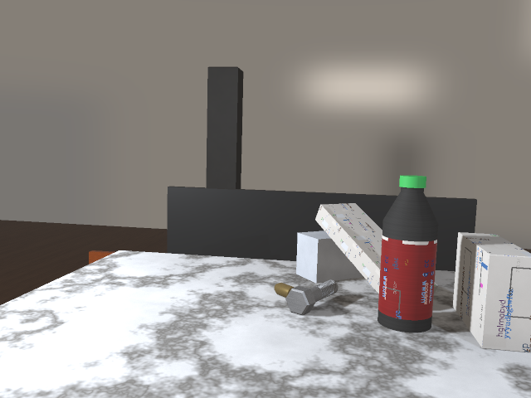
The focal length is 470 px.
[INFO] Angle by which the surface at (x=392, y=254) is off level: 90°
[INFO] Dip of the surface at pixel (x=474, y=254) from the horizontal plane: 90°
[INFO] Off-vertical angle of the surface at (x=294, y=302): 0°
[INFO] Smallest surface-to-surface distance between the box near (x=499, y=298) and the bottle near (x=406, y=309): 0.042 metres
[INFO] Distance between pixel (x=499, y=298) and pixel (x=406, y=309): 0.098 metres
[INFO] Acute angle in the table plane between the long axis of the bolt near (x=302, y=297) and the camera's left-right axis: 53°
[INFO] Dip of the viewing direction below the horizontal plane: 6°
